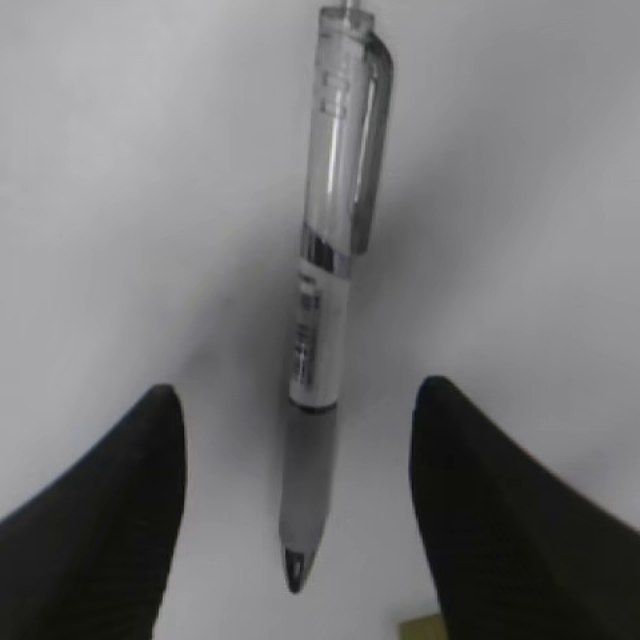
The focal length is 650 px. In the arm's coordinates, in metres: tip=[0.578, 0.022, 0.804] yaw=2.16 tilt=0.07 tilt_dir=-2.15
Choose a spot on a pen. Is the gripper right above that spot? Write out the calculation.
Pen: at (352, 86)
Going straight down, the gripper lands at: (301, 365)
Gap right in the image ≈ 0.010 m
Gap up in the image ≈ 0.060 m
Image right, in the arm's axes = (cos(yaw), sin(yaw)) = (cos(2.16), sin(2.16)) = (-0.556, 0.831)
Image up, in the arm's axes = (-sin(yaw), cos(yaw)) = (-0.831, -0.556)
Move = gap right × image right + gap up × image up = 0.010 × (-0.556, 0.831) + 0.060 × (-0.831, -0.556) = (-0.055, -0.025) m
New position = tip + move = (0.578, 0.022) + (-0.055, -0.025) = (0.523, -0.003) m
Length of the move = √((-0.055)² + (-0.025)²) = 0.060 m
Lined up (within 0.02 m)? 0.060 ≥ 0.02, so no
